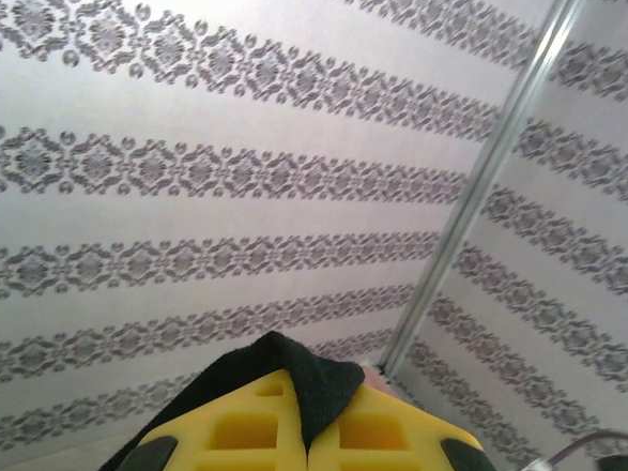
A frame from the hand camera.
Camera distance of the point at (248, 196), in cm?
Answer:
It's 58.6 cm away.
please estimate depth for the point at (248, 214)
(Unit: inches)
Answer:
Around 23.7 in.
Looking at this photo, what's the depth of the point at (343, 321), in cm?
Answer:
Looks like 88.6 cm.
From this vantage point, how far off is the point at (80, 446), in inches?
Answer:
That's 25.5 in.
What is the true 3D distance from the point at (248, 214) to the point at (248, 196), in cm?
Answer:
I get 2.9 cm.
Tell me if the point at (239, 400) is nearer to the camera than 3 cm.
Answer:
nope
